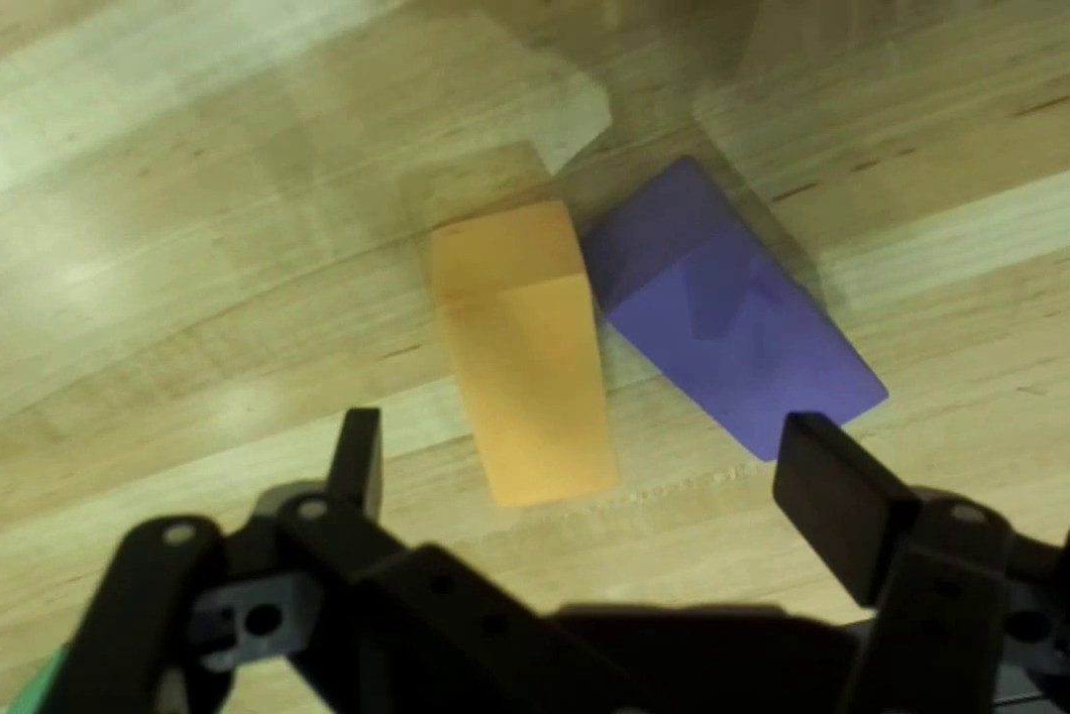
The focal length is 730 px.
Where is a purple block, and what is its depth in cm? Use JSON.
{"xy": [701, 300], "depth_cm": 17.4}
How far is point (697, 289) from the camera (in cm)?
17.1
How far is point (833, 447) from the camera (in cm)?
14.0
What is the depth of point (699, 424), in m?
0.24
